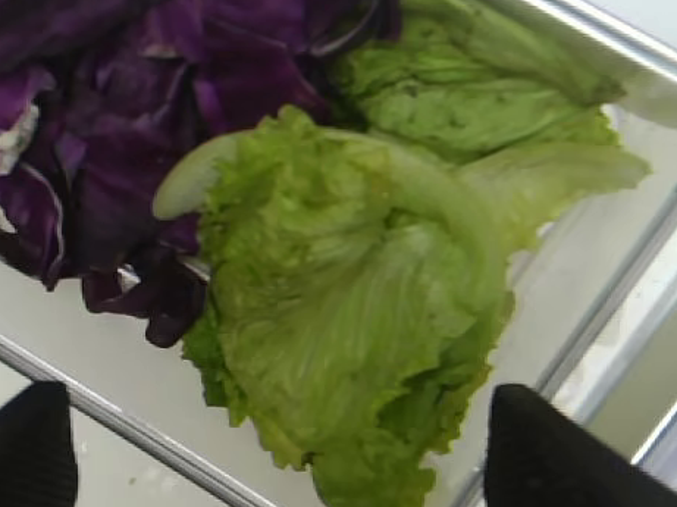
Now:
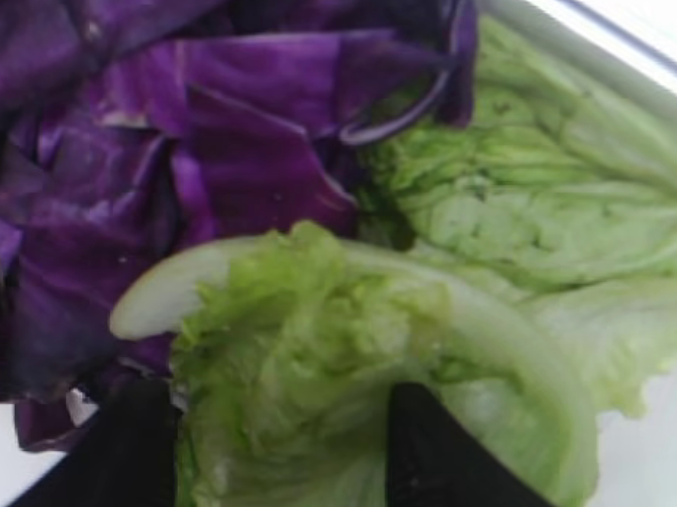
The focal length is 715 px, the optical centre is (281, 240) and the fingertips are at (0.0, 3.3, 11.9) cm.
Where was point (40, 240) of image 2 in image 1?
[100, 147]
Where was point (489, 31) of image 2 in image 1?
out of view
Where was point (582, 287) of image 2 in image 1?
[488, 154]
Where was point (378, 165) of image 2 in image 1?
[342, 79]
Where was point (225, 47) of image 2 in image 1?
out of view
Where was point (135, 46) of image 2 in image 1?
out of view
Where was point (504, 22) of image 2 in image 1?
out of view
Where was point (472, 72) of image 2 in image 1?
[397, 0]
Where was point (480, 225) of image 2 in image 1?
[414, 114]
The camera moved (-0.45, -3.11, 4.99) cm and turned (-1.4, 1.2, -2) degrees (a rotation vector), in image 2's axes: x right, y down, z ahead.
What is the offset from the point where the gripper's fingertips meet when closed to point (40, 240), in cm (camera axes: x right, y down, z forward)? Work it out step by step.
In image 1: (100, 147)
Lens distortion: small
Without the rotation = (100, 147) rotated by (1.4, -1.2, 2) degrees = (87, 122)
Shift in y = 122 - 240 = -118 px
Pixels from centre = 122 - 240 = -118 px
Depth = (focal length × move down - pixels from centre × move ahead) / shift = (715 × (-3.11) - (-118) × 4.99) / (-118) = (-2223.65 - (-588.82)) / (-118) = -1634.83 / (-118) = 13.9 cm
Right of the camera = (x - centre x) × depth / focal length = (40 - 281) × 13.9 / 715 = -4.7 cm
Down from the camera = (y - centre y) × depth / focal length = (240 - 240) × 13.9 / 715 = 0.0 cm
From the fingertips = (right, down, depth) - fingertips = (-4.7, 0.0, 13.9) - (0.0, 3.3, 11.9) = (-4.7, -3.3, 2.0) cm
Between the fingers? no
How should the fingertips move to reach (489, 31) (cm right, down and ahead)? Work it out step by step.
In image 1: out of view, so can't triangulate
Depth ≈ 11.3 cm
Right of the camera = (x - centre x) × depth / focal length = (489 - 281) × 11.3 / 715 = 3.3 cm
Down from the camera = (y - centre y) × depth / focal length = (31 - 240) × 11.3 / 715 = -3.3 cm
From the fingertips = (right, down, depth) - fingertips = (3.3, -3.3, 11.3) - (0.0, 3.3, 11.9) = (3.3, -6.6, -0.6) cm
Between the fingers? no
